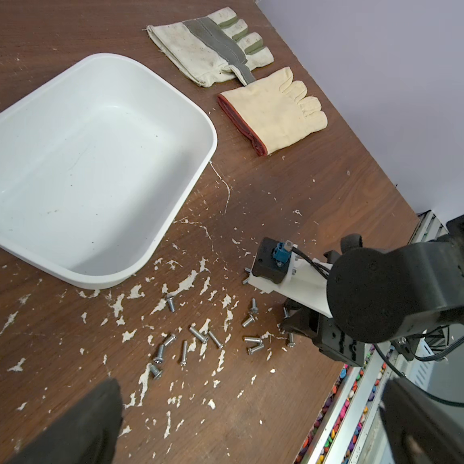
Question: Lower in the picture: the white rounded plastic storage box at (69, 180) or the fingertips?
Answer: The fingertips.

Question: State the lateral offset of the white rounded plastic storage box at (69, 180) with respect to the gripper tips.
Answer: 19.4 cm to the left.

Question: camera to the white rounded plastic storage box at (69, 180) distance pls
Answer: Roughly 29.4 cm.

